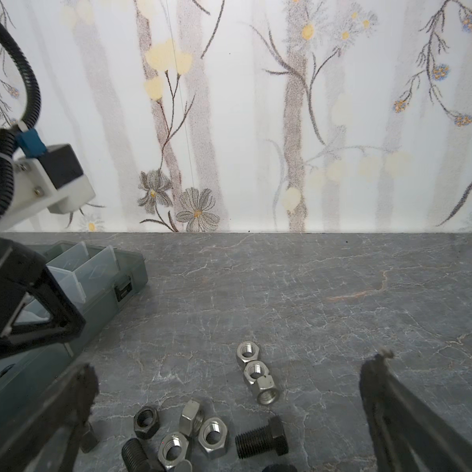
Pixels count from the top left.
Q: After a 180-degree roll of the camera about its lens axis, is the black nut seen at [148, 417] pictured to the left or right of the black bolt seen at [266, 438]?
1. left 2. right
A: 2
Q: If the image were flipped horizontally, which would be further left, the black nut seen at [148, 417] or the black bolt seen at [266, 438]?
1. the black nut 2. the black bolt
A: 2
